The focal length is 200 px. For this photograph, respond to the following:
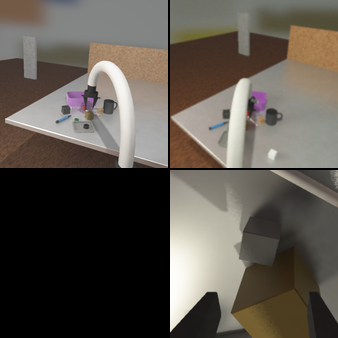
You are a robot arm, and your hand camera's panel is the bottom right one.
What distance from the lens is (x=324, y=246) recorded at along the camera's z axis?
0.144 metres

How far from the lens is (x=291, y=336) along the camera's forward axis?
0.135 m

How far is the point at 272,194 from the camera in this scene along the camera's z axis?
0.129 m

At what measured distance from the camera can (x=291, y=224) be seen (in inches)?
5.48

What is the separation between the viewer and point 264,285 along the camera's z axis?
0.133 meters

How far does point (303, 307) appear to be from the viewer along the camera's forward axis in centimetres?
12.0
